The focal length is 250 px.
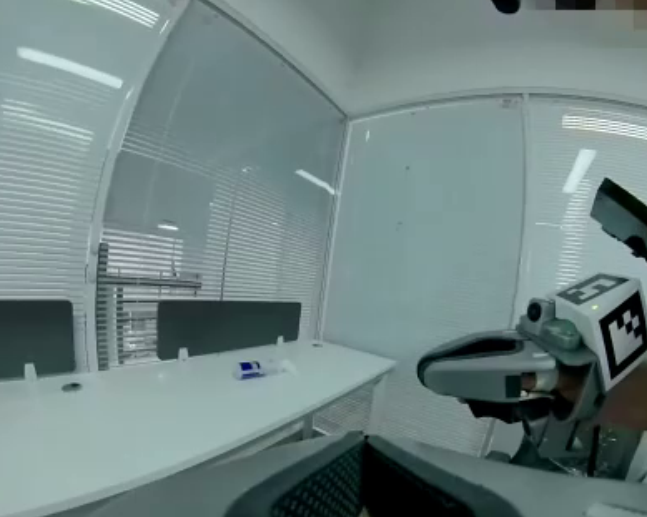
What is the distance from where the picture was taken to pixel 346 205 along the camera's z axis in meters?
1.619

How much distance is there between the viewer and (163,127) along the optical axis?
882 millimetres

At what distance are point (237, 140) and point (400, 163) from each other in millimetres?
878

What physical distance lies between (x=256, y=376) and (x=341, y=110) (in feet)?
5.636

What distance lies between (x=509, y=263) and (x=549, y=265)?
0.606 ft

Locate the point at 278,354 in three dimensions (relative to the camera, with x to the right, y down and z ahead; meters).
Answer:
(-0.223, 0.448, 1.134)

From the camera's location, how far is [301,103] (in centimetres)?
142.5

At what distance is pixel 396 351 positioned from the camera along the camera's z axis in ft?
4.089

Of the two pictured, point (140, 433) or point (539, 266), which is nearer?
point (140, 433)

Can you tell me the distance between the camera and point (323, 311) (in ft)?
5.231

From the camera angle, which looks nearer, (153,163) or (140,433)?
(140,433)

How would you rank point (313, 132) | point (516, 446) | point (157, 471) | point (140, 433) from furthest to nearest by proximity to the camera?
point (313, 132) > point (516, 446) > point (140, 433) > point (157, 471)

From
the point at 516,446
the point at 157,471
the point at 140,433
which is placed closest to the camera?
the point at 157,471

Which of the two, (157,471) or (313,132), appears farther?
(313,132)

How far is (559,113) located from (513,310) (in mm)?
1061

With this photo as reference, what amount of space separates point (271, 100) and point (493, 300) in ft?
4.848

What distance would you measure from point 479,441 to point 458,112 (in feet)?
5.874

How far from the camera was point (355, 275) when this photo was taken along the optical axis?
1497mm

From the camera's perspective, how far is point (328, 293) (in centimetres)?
160.1

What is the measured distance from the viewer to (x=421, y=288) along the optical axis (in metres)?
1.227

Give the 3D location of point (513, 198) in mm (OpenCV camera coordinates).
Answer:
(882, -328, 1016)

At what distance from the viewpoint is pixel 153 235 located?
87.9cm

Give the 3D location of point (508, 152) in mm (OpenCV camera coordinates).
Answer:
(891, -583, 1060)
